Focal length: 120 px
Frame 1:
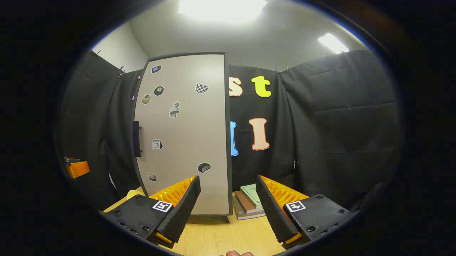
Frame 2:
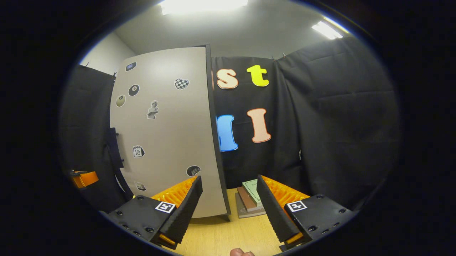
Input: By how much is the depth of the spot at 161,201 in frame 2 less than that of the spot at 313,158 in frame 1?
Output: 0.670 m
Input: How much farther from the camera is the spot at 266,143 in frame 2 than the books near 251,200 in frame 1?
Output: 0.373 m
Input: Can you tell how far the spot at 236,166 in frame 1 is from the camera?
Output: 1.061 m
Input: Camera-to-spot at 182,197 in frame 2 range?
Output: 0.089 m
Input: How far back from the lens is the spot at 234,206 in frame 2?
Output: 0.551 m
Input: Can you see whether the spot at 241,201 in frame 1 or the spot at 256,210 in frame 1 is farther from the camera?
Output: the spot at 241,201 in frame 1
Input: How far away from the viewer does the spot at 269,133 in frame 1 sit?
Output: 1.123 m
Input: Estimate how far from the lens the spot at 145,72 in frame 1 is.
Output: 0.330 m
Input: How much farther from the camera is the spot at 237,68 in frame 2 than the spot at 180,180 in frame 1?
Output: 0.570 m
